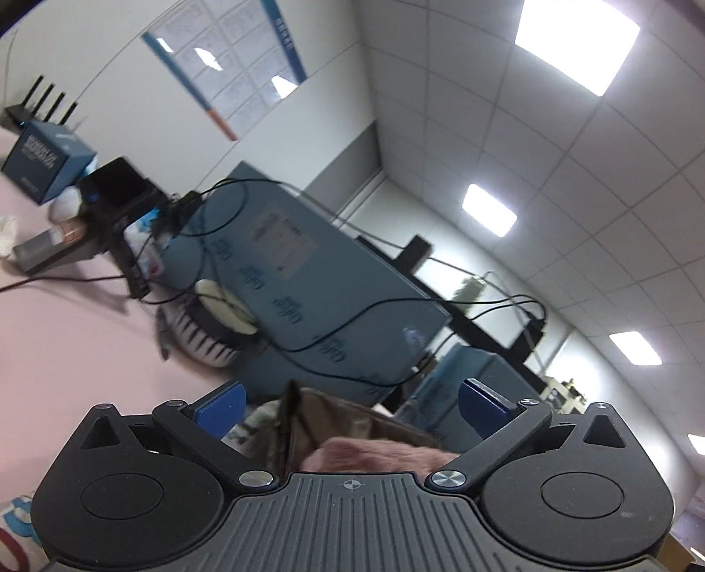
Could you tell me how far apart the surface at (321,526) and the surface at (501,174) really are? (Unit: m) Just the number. 3.03
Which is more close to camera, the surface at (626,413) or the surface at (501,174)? surface at (501,174)
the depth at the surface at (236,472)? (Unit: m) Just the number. 0.06
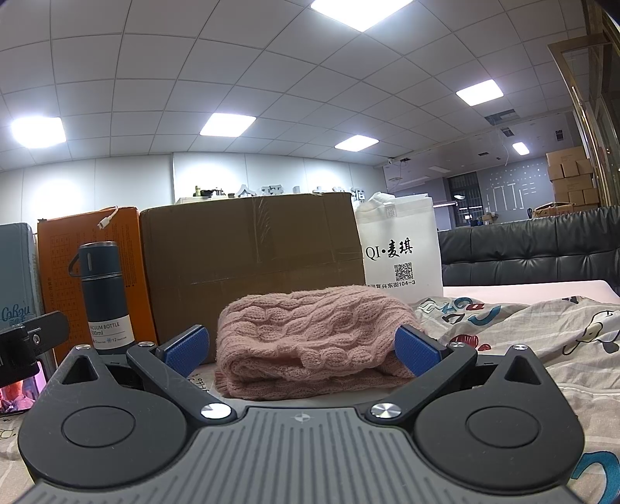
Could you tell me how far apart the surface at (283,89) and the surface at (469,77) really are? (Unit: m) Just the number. 2.17
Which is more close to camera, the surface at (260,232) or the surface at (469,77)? surface at (260,232)
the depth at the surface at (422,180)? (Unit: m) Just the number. 6.09
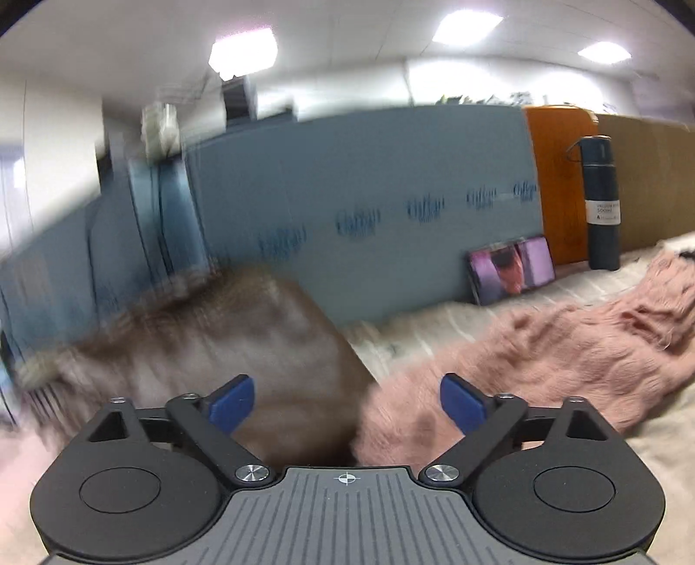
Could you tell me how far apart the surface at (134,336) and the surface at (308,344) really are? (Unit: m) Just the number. 0.16
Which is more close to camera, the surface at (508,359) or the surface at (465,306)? surface at (508,359)
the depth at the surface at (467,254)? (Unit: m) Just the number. 0.39
